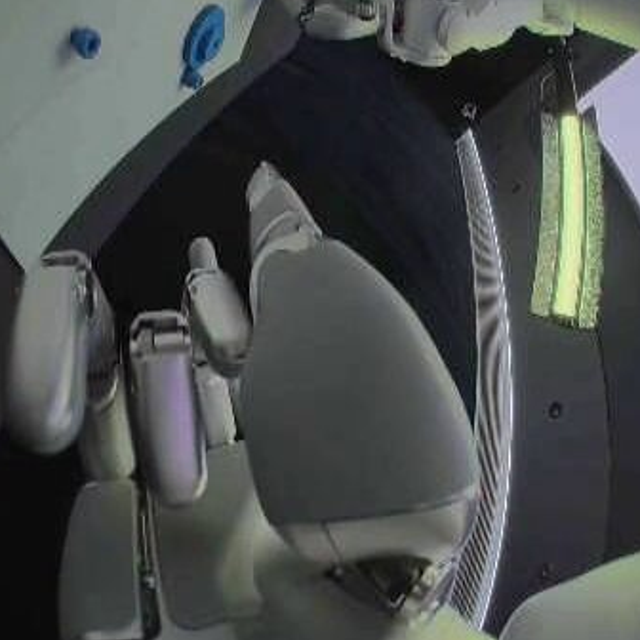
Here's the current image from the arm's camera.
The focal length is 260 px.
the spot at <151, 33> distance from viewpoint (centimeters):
11.7
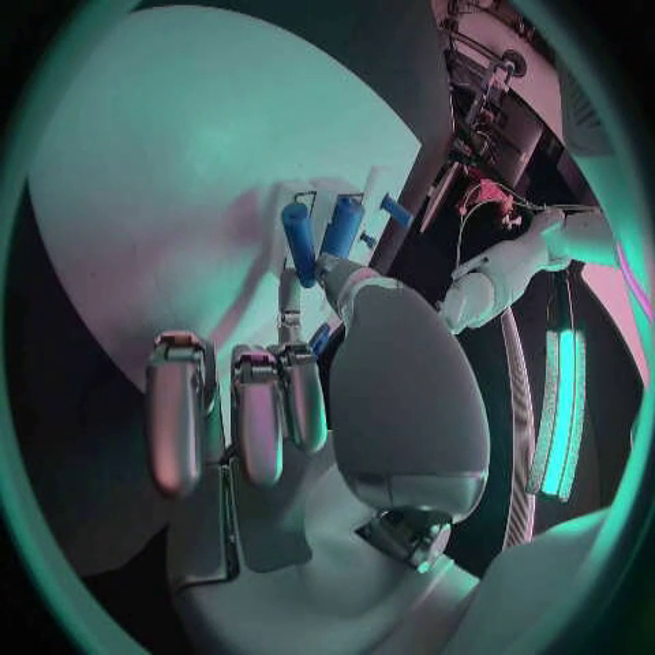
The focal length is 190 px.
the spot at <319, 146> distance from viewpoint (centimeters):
9.4
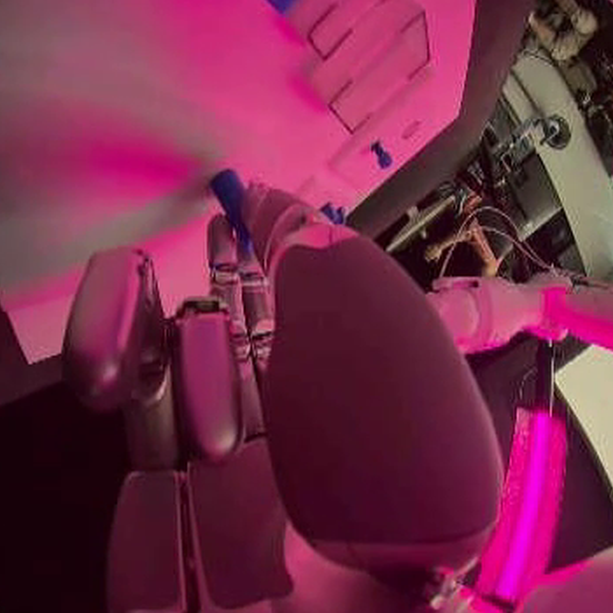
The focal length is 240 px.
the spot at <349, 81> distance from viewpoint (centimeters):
9.8
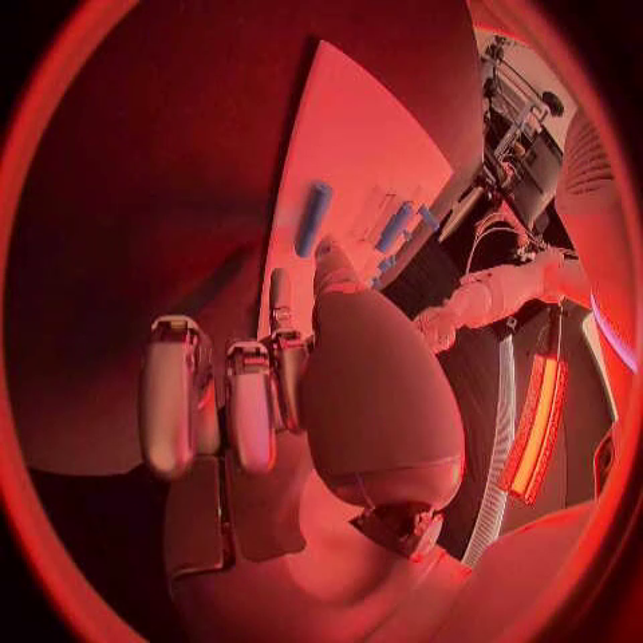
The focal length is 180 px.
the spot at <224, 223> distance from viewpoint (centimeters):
9.4
